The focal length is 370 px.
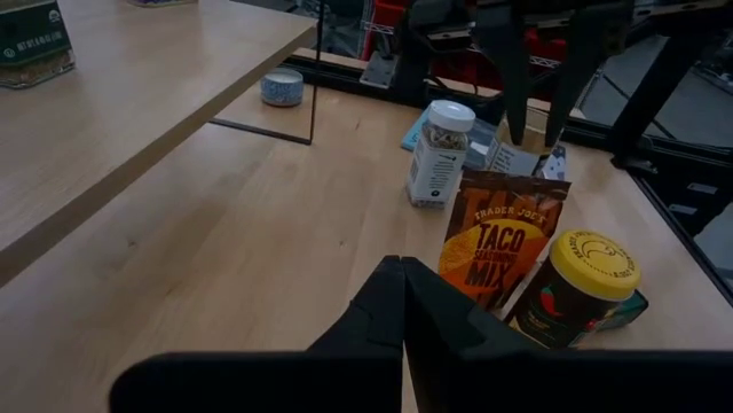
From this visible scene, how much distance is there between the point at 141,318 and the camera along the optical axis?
0.840 feet

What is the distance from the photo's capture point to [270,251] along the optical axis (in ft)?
1.059

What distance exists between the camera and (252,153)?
0.436m

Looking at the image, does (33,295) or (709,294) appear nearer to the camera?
(33,295)

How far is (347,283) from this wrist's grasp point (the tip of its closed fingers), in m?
0.207

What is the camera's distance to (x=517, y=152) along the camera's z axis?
0.360 m

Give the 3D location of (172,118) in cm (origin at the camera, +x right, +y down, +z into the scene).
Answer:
(-9.8, -4.6, 18.4)

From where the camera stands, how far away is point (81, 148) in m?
0.155

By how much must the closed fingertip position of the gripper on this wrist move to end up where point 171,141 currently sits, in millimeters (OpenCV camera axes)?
(-106, -52, 69)

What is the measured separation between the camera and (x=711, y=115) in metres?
3.209

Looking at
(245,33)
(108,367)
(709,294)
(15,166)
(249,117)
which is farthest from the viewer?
(249,117)

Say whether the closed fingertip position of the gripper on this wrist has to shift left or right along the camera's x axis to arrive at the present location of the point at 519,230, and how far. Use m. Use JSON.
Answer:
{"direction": "right", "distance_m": 0.095}

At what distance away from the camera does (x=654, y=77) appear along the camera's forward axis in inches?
21.43

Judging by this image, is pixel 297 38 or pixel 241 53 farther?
pixel 297 38

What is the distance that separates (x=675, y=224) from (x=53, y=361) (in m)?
0.643

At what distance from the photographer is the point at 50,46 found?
0.627 feet

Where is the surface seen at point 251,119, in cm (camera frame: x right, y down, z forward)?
(-15.8, -12.1, 49.6)

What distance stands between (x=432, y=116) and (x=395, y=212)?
10.5cm

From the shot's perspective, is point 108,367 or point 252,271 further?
point 252,271

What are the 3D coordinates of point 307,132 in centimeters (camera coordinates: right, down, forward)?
(-8.3, -10.4, 49.6)

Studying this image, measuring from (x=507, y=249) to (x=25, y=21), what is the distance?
30.2 cm

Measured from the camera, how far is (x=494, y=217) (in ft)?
0.838

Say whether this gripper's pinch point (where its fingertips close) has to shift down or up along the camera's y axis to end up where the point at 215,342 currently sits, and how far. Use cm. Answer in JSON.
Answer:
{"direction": "down", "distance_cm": 7.1}

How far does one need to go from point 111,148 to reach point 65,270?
180 millimetres

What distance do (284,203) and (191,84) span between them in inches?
6.82

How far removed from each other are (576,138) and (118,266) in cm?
65.9

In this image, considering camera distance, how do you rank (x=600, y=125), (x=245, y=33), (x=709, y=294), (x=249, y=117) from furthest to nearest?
(x=600, y=125) → (x=249, y=117) → (x=709, y=294) → (x=245, y=33)
